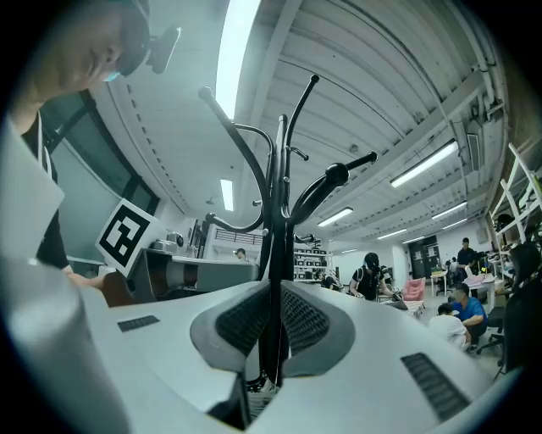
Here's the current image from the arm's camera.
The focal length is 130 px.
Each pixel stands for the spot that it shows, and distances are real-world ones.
Between the spot at <350, 165> and the spot at <188, 113>, what's the distance? A rough figure will do.
Answer:
206 centimetres
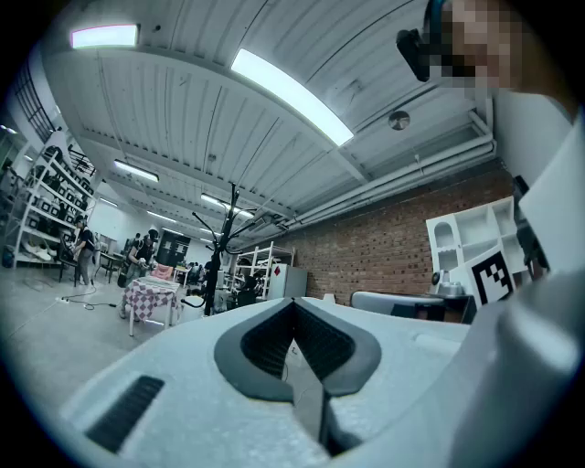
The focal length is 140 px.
Between the spot at <391, 252> and the spot at <191, 116>, what's the distance? A rough figure will do.
Answer:
328 centimetres
